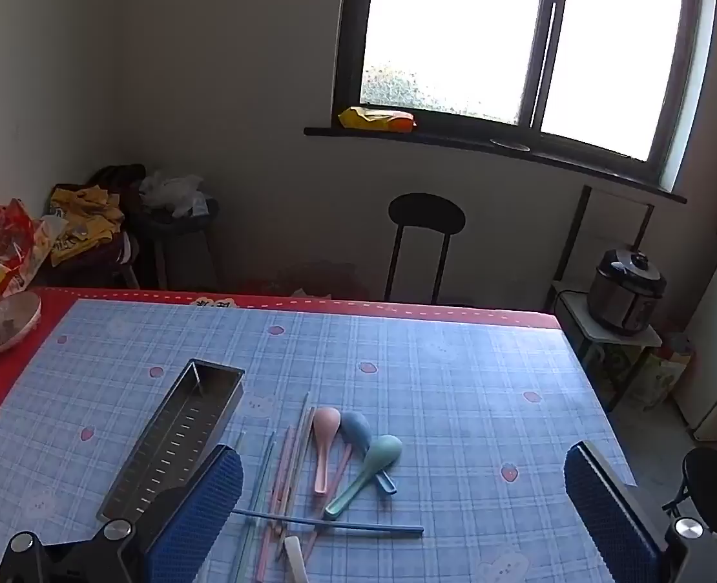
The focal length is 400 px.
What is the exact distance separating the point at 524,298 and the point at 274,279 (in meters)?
1.03

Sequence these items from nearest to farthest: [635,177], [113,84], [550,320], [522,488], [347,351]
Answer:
[522,488], [347,351], [550,320], [113,84], [635,177]

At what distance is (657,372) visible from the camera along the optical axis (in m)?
1.34

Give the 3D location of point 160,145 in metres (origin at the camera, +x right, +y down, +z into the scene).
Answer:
(-0.738, -0.551, 1.275)

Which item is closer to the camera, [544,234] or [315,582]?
[315,582]

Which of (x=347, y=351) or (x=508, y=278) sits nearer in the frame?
(x=347, y=351)

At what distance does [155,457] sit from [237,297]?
0.38m

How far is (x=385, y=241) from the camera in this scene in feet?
4.81

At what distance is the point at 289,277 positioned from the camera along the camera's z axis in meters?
1.50

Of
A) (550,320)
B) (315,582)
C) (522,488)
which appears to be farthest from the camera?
(550,320)

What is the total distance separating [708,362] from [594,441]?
143.0 cm

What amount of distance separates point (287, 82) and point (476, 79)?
663 millimetres

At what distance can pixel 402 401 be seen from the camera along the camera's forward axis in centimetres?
56.9

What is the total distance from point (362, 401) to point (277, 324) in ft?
0.75

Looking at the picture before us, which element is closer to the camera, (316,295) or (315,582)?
(315,582)

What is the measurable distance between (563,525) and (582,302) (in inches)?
47.78

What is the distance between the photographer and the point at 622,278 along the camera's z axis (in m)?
1.14

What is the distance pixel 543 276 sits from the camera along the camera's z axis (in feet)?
5.02

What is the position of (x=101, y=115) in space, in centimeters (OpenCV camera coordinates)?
(-93.9, -65.4, 111.5)

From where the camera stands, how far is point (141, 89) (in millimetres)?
1160

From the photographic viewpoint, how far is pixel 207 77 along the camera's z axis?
1.16 meters

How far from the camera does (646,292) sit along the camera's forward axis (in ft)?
3.59

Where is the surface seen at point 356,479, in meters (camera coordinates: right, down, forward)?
(-0.006, 0.227, 0.447)
